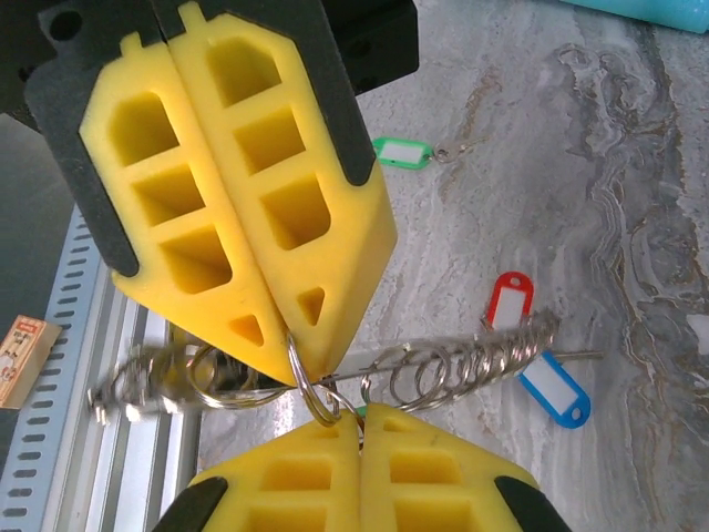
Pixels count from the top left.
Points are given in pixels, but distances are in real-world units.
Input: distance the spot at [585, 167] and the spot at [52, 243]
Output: 0.413 m
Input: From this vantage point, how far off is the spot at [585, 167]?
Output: 0.280 m
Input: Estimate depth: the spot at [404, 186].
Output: 0.305 m
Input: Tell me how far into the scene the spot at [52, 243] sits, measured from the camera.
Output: 0.358 m
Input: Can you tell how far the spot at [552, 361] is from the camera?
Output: 0.231 m
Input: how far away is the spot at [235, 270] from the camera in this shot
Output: 0.074 m
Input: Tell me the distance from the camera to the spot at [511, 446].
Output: 0.226 m
